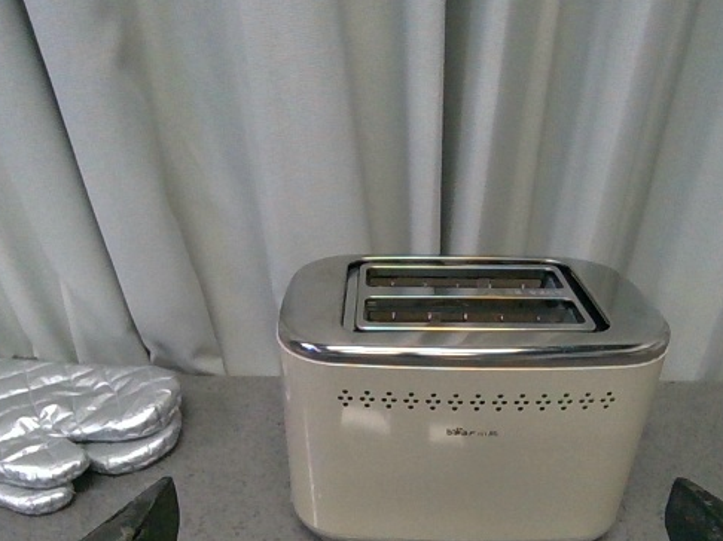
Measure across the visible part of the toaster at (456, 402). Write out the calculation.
Actual size ≈ 23.0 cm
Opposite edges: (284, 402), (650, 402)
Apparent size = 650 − 284 = 366 px
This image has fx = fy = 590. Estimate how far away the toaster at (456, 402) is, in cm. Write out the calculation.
Distance = focal length × actual size / apparent size = 590 × 23.0 / 366 = 37.1 cm
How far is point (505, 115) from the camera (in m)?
0.525
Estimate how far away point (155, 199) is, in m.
0.553
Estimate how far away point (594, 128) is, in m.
0.524
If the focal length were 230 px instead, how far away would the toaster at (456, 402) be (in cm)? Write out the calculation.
Distance = focal length × actual size / apparent size = 230 × 23.0 / 366 = 14.5 cm
